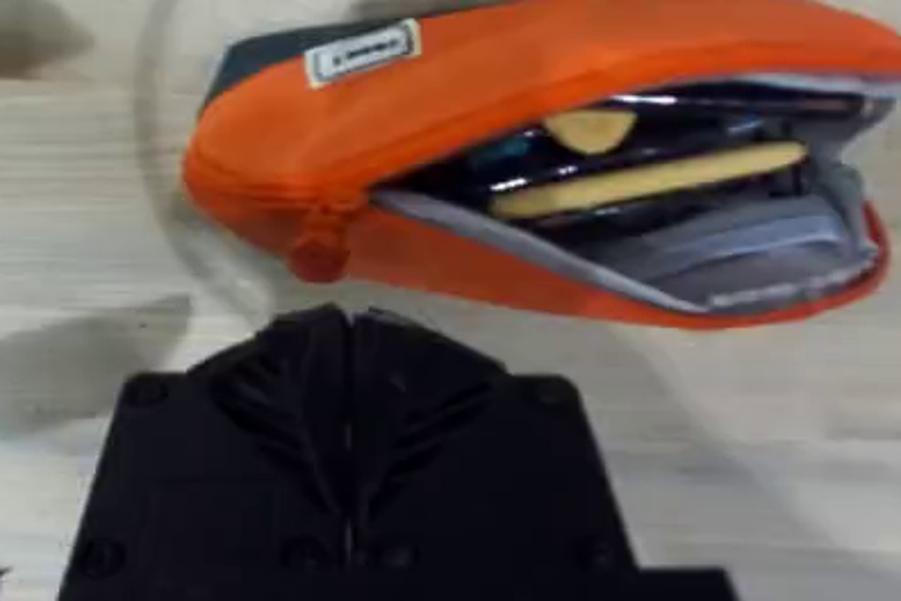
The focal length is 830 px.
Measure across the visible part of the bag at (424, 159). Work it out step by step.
Physical span ≈ 21.9 cm
Edge pixels: (185, 159), (840, 159)
Span in pixels = 840 - 185 = 655 px
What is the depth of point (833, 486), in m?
0.363
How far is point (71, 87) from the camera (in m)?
0.315
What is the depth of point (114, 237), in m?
0.332
